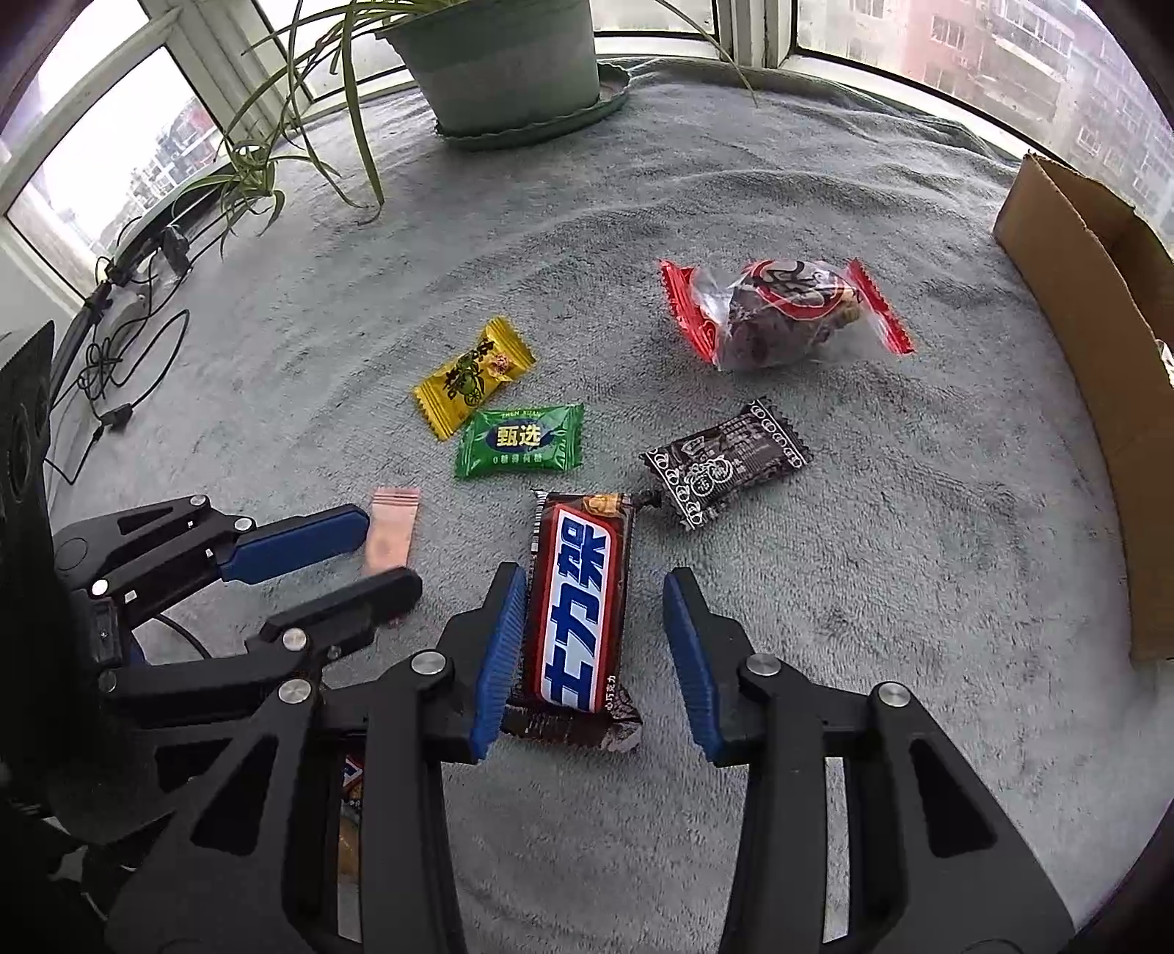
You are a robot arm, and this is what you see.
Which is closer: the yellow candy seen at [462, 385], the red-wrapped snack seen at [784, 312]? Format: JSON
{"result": "red-wrapped snack"}
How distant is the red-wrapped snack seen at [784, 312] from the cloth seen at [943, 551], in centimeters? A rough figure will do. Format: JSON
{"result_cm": 9}
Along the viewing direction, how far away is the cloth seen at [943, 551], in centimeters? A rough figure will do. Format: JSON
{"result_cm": 11}
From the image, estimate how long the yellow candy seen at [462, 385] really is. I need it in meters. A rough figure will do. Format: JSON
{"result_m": 0.05}
